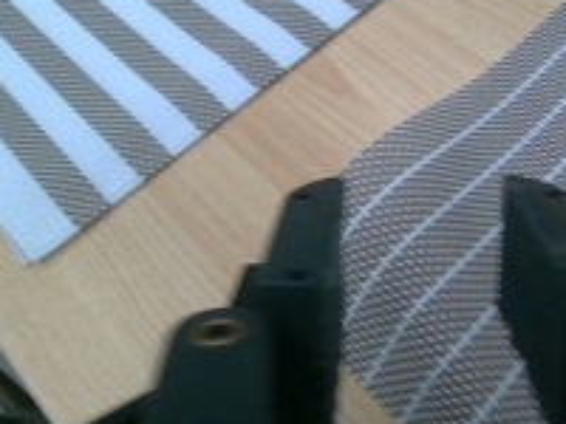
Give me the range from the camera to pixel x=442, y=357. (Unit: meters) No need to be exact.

0.15 meters.

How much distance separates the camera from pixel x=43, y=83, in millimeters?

Roughly 219 millimeters.

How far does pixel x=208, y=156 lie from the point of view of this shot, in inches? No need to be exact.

The depth is 8 inches.

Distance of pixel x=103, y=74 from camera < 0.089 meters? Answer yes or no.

no

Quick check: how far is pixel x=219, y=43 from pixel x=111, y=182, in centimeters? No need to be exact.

Close to 6 centimeters.

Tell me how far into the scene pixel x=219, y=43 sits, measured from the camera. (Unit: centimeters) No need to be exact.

Pixel x=219, y=43 sits about 21 centimeters away.

